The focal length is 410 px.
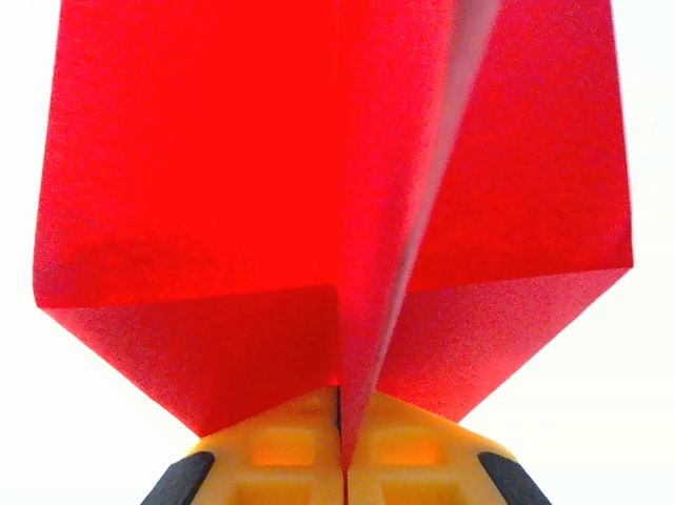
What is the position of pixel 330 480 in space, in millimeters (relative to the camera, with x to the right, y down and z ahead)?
(-1, 31, 56)

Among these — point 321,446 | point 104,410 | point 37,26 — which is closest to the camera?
point 321,446

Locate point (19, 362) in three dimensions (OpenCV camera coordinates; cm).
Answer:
(-12.5, 4.1, 15.9)

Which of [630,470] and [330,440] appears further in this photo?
[630,470]

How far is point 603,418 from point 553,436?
1.7 cm

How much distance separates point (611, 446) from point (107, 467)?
201mm

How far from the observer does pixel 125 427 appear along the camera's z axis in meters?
0.17

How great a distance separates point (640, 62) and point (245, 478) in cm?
11.6

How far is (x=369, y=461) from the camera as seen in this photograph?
0.06 m

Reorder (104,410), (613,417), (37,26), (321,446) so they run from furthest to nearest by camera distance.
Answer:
(104,410), (613,417), (37,26), (321,446)

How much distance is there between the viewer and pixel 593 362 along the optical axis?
0.13 metres

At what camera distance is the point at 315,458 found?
63mm

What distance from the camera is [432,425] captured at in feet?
0.23

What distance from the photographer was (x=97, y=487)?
7.36 inches

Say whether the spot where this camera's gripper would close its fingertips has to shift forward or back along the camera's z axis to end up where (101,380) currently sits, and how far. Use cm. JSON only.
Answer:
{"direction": "forward", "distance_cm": 6.4}

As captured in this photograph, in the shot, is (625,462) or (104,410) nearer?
(625,462)

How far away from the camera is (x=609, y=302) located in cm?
11.7

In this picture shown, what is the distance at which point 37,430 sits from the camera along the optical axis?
0.575ft

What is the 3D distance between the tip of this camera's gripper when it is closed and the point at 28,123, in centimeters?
11.9

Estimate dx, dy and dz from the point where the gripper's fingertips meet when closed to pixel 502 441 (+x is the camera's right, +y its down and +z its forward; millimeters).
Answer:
(57, 31, 51)

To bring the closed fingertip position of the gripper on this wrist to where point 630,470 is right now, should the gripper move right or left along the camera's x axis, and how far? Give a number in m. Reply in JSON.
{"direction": "right", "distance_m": 0.100}

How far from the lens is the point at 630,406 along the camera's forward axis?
0.431ft

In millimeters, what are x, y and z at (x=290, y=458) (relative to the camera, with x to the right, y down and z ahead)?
(-8, 35, 70)

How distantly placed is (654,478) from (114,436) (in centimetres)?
20.5

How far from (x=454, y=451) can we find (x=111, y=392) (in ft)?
0.48

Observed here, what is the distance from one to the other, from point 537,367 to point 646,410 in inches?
1.52
